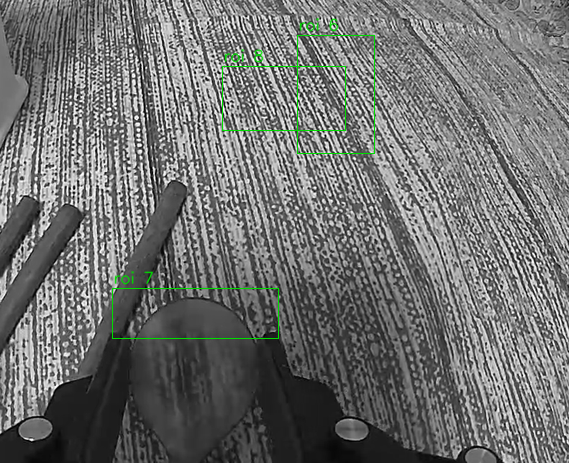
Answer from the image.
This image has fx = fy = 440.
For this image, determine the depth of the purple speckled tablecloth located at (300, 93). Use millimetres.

193 mm

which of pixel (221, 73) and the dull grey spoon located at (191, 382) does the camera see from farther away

pixel (221, 73)

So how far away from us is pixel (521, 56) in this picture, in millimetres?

264 mm

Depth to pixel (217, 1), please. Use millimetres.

226 mm

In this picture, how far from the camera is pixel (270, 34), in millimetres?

214 mm

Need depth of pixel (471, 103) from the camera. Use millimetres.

215 mm

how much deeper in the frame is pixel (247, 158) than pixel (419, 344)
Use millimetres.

29 mm

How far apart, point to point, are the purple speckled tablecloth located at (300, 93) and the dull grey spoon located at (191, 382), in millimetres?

135 mm

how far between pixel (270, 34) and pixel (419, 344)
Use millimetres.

164 mm

